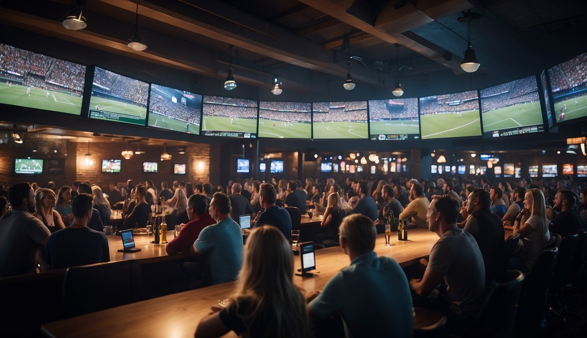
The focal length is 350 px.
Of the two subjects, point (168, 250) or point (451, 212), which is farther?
point (168, 250)

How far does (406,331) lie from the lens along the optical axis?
182cm

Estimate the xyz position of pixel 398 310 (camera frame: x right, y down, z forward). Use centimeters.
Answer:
(54, 73, 180)

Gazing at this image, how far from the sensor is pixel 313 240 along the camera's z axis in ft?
24.4

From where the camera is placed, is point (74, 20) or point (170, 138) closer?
point (74, 20)

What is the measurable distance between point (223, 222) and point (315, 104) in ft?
28.5

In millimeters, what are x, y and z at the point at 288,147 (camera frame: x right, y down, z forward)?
(-212, -892, 14648)

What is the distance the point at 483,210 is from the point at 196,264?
10.6 ft

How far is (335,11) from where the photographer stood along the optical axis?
19.6 ft

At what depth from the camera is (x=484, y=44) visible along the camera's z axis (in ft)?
28.6

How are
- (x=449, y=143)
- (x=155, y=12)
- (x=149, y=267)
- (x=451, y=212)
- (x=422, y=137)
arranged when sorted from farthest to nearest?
(x=449, y=143) → (x=422, y=137) → (x=155, y=12) → (x=149, y=267) → (x=451, y=212)

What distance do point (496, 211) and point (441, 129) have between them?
4.26 m

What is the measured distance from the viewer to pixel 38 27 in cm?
764

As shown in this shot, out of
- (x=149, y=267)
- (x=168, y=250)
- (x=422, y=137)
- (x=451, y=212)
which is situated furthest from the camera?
(x=422, y=137)

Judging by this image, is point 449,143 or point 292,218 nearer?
point 292,218

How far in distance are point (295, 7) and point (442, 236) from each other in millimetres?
6046

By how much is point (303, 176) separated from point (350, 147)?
9.35 ft

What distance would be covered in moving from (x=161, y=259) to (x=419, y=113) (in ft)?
29.6

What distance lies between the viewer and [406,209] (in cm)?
564

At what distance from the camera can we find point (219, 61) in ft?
33.3

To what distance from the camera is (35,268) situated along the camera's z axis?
3301mm

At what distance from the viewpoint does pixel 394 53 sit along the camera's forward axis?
1060 cm

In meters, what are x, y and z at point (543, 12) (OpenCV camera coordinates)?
(5.16, -3.24, 7.24)
